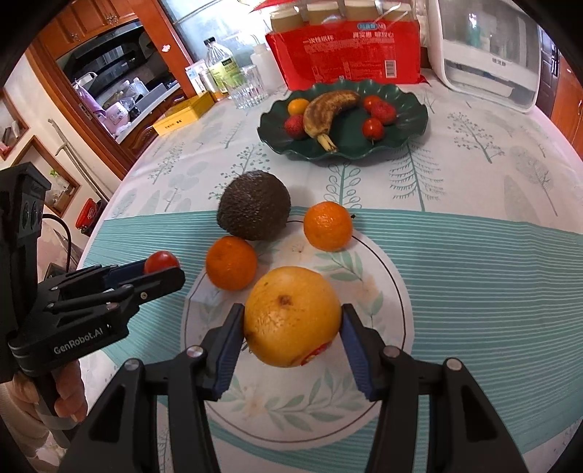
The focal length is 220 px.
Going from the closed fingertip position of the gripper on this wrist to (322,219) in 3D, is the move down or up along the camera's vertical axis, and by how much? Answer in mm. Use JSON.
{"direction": "up", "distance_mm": 59}

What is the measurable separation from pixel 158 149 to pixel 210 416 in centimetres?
59.3

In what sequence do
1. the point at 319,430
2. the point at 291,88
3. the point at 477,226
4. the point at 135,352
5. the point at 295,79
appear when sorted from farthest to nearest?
the point at 291,88 > the point at 295,79 > the point at 135,352 > the point at 477,226 > the point at 319,430

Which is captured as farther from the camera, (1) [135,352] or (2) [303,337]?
(1) [135,352]

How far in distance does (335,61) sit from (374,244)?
1.189 ft

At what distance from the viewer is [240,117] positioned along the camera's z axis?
1.264 feet

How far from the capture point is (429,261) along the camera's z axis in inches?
6.11

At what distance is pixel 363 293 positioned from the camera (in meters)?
0.161

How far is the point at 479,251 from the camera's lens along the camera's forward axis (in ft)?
0.468

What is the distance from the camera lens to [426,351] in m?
0.125

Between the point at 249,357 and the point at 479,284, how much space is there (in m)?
0.197

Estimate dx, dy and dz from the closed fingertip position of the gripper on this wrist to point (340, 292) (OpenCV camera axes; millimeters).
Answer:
(36, -4, 38)

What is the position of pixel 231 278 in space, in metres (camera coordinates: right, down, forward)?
(-0.048, 0.022, 0.169)

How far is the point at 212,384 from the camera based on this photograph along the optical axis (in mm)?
61

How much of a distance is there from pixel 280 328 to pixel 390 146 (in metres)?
0.207

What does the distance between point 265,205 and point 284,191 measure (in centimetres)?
2.4

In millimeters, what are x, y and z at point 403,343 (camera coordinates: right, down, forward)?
(79, 66, 134)

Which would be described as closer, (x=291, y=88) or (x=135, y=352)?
(x=135, y=352)

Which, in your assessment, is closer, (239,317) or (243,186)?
(239,317)

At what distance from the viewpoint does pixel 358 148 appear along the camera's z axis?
22.8 cm

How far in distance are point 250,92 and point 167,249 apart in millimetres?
369

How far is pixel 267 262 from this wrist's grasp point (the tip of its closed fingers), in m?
0.077

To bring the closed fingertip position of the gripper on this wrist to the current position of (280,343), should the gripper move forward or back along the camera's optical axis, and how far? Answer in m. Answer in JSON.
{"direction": "back", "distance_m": 0.036}

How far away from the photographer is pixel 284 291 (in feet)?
0.330

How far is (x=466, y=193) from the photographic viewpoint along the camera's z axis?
0.170 m

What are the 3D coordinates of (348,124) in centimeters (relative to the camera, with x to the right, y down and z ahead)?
(7.6, -17.0, 26.1)

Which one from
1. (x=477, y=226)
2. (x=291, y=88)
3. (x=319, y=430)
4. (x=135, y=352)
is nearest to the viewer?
(x=319, y=430)
